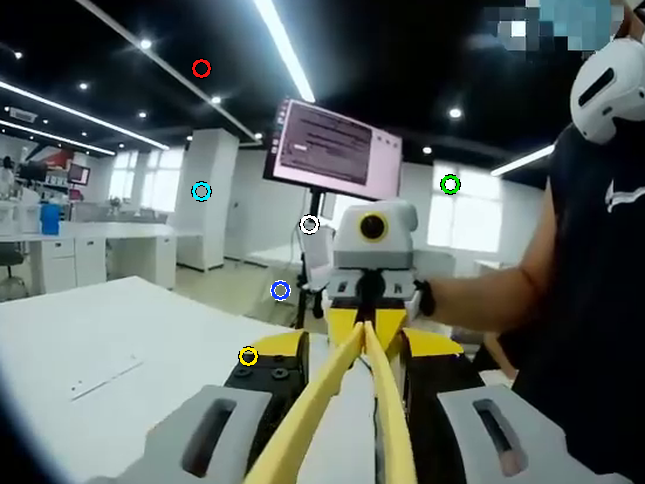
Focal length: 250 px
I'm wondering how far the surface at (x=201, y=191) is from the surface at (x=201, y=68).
7.2 feet
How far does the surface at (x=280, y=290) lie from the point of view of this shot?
8.9 feet
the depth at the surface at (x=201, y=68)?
7.9 feet
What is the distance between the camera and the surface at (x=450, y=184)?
14.1 feet
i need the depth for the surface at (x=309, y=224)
3.3 feet
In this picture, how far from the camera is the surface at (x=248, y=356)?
0.3 feet
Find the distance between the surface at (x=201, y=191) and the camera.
13.3 feet
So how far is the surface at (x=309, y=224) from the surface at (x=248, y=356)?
3.1 feet
